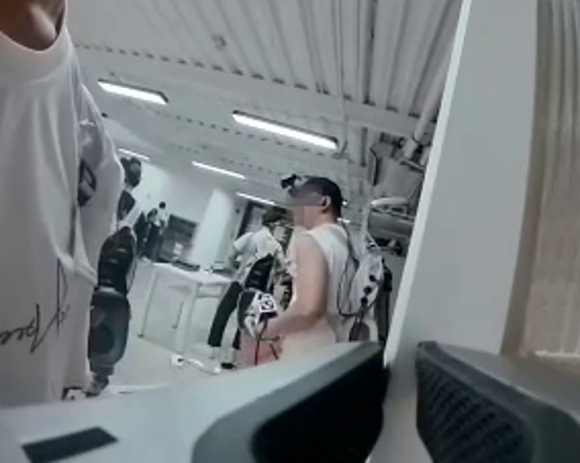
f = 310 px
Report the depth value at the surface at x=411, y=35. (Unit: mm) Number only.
1757
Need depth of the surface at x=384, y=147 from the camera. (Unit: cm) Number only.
335.9
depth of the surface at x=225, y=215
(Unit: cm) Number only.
387.3
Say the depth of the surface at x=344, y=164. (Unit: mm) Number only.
3736
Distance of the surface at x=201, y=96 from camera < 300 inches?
yes
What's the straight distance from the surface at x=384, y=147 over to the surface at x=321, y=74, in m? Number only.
1.166
